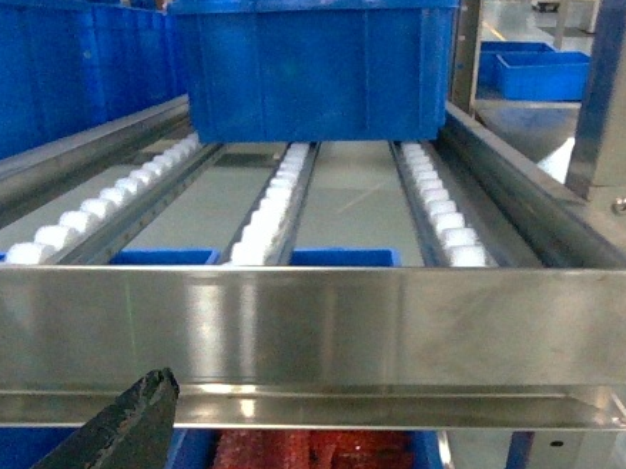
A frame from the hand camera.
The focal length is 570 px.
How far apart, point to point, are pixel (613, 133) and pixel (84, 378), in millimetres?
349mm
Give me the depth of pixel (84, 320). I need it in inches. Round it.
12in
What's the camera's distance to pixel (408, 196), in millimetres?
612mm
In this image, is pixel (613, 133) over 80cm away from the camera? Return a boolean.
false
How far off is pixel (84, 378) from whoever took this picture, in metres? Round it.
0.31m
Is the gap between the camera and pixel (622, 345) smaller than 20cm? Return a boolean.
false
